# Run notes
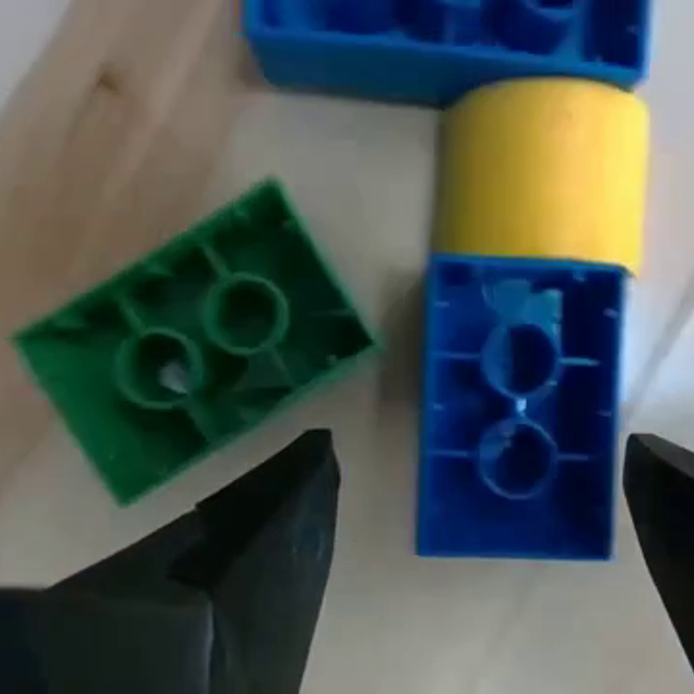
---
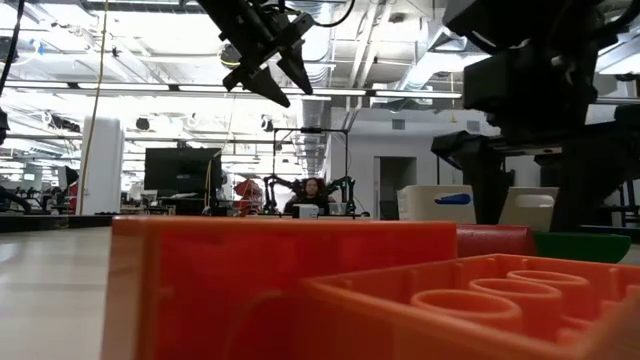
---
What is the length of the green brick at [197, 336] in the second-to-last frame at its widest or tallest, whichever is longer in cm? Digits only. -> 4.6
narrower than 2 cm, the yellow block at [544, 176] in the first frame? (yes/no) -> no
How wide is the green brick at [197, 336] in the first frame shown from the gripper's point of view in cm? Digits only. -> 3.2
